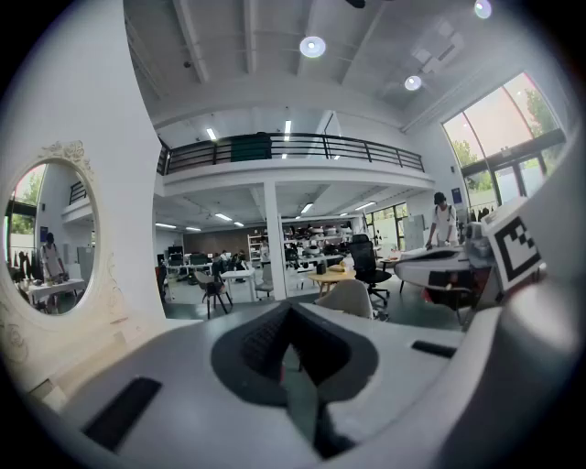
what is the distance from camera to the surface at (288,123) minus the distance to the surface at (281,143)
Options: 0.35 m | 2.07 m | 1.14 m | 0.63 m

1.14 m

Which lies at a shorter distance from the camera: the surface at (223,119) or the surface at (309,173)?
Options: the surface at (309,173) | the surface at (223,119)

the surface at (309,173)

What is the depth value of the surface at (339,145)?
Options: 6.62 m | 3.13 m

3.13 m

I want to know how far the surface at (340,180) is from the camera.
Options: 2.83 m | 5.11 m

2.83 m

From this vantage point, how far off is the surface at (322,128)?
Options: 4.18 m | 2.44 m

4.18 m

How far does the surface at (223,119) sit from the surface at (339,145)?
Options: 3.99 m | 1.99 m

3.99 m

